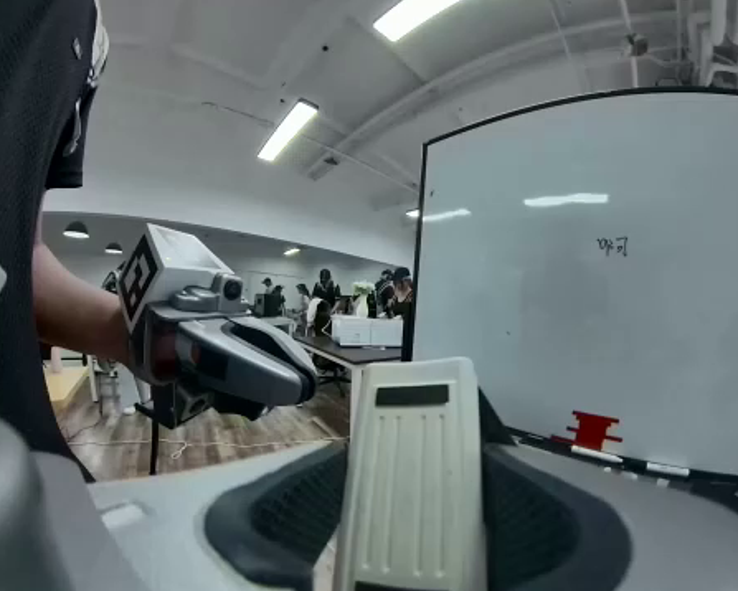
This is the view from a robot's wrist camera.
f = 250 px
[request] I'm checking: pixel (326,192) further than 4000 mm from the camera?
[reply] yes
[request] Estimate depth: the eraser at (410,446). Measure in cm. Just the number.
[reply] 8.3
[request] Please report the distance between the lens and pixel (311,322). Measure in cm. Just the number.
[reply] 326.7
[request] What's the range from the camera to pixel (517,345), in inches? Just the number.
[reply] 22.6
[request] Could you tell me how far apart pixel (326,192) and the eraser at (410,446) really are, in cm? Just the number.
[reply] 540.5
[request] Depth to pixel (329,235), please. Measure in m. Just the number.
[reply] 5.194
